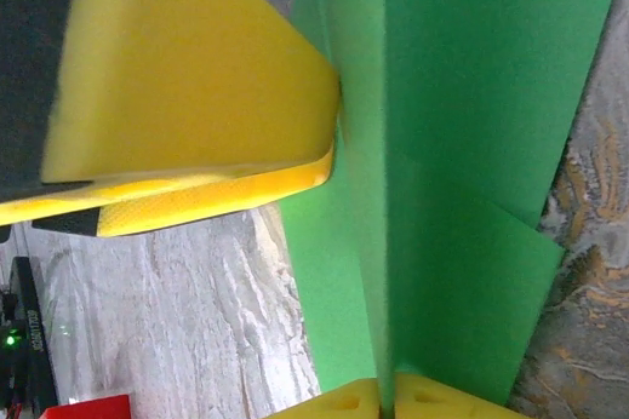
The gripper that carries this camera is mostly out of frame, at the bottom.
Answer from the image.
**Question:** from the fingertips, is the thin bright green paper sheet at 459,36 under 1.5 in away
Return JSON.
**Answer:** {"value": false}

